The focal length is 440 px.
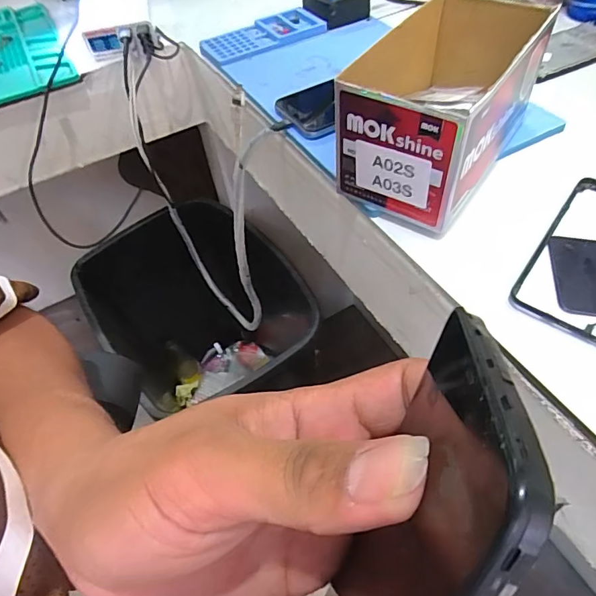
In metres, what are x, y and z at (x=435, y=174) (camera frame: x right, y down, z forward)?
(0.092, -0.083, 0.296)

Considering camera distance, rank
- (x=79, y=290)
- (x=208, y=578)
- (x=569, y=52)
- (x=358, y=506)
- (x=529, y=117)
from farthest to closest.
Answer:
(x=79, y=290), (x=569, y=52), (x=529, y=117), (x=208, y=578), (x=358, y=506)

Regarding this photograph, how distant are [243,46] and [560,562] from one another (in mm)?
1009

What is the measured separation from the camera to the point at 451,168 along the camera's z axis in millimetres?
288

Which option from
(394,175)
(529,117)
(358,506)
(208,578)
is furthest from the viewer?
(529,117)

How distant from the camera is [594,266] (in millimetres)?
305

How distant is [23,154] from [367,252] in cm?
48.3

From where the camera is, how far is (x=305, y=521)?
11.0 centimetres

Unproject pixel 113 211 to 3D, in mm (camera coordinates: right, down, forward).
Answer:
(-505, -238, 1233)

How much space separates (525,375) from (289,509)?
21.1 cm

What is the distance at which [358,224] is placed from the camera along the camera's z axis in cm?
37.5

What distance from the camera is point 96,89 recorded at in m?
0.592

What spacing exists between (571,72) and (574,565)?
0.848m

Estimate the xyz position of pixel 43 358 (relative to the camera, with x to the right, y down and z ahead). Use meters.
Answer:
(-0.151, 0.036, 0.267)

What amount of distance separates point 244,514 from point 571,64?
565mm

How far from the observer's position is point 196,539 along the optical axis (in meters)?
0.119

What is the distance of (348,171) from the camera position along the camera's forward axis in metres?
0.346

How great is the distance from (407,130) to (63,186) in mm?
1160

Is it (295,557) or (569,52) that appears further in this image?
(569,52)

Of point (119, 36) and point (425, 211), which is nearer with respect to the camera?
point (425, 211)

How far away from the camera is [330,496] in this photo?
0.350 ft

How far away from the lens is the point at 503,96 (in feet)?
0.992

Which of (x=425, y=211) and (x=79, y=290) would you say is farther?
(x=79, y=290)
